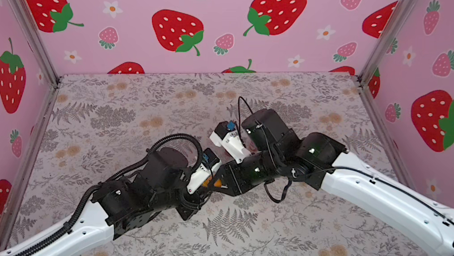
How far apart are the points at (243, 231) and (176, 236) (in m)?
0.18
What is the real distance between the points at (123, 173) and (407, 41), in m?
1.02
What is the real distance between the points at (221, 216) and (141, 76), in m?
0.61
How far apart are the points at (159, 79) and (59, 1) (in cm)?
42.7
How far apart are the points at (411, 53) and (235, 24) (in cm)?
55.7
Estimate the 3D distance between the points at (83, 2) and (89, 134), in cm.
42.4
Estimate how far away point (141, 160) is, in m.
0.59
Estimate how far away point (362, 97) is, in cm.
121.3
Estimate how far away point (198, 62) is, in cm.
121.9
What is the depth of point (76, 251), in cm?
48.6
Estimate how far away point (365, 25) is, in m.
1.10
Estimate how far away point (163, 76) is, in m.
1.25
